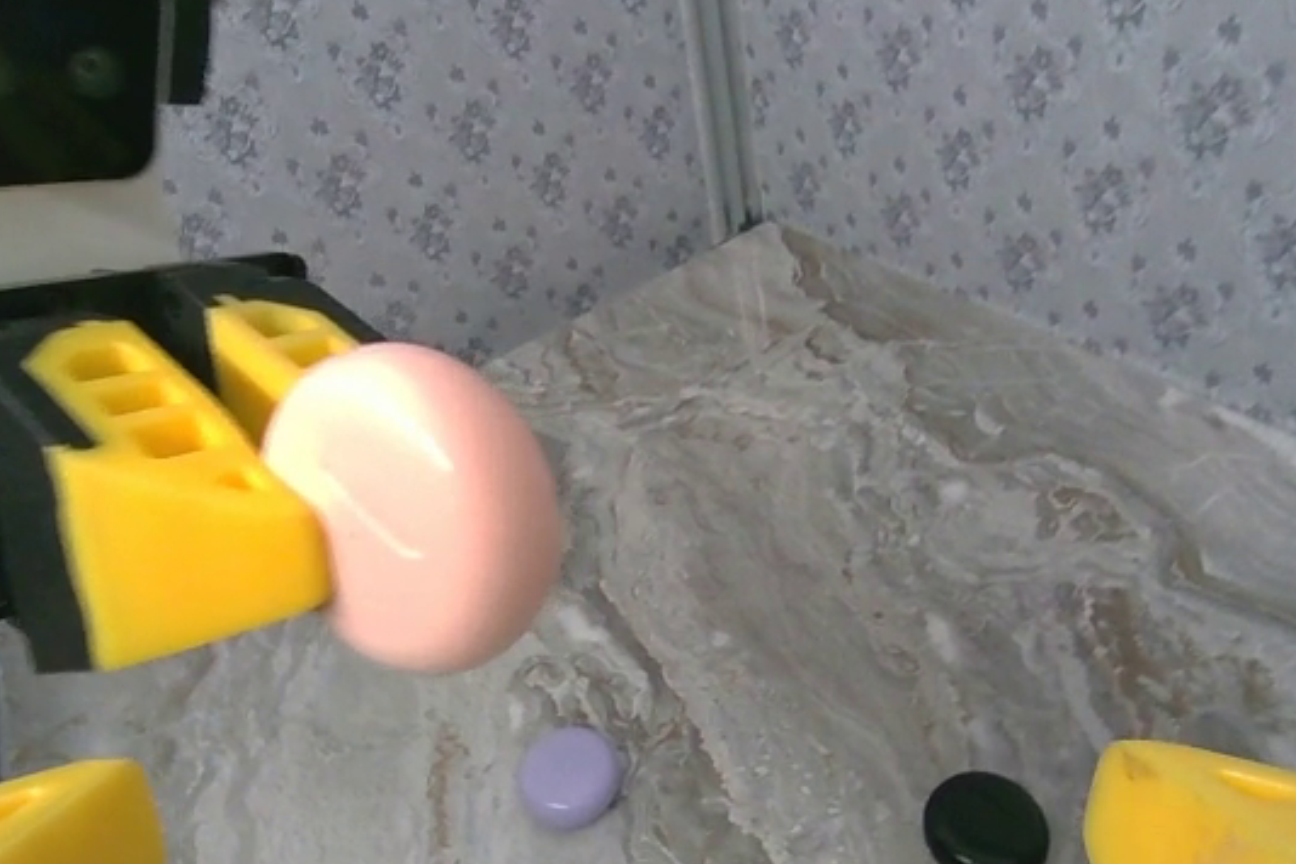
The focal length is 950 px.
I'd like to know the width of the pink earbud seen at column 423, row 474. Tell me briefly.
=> The pink earbud seen at column 423, row 474 has a width of 3.3 cm.
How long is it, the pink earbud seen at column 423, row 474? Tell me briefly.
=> End to end, the pink earbud seen at column 423, row 474 spans about 4.6 cm.
